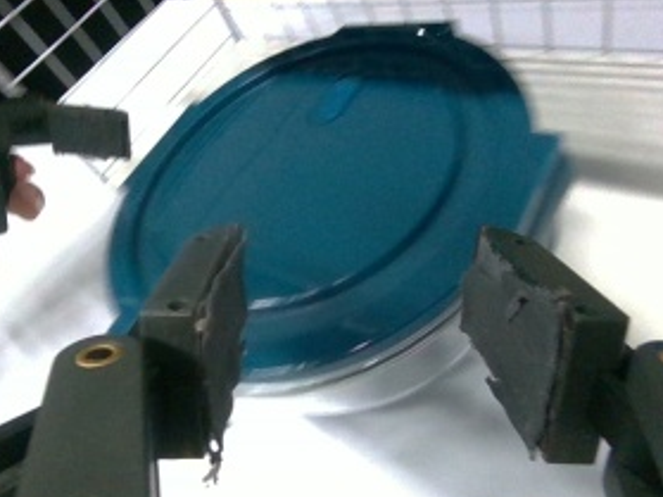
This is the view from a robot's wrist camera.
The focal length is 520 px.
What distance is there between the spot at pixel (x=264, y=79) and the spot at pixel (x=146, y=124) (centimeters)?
20.8 cm
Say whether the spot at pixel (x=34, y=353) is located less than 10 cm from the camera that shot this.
no
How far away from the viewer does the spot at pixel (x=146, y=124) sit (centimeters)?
39.2 cm
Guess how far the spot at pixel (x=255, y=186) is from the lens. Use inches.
7.3 in
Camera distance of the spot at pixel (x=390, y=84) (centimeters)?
19.3 cm
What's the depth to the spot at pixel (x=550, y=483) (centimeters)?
16.5 cm
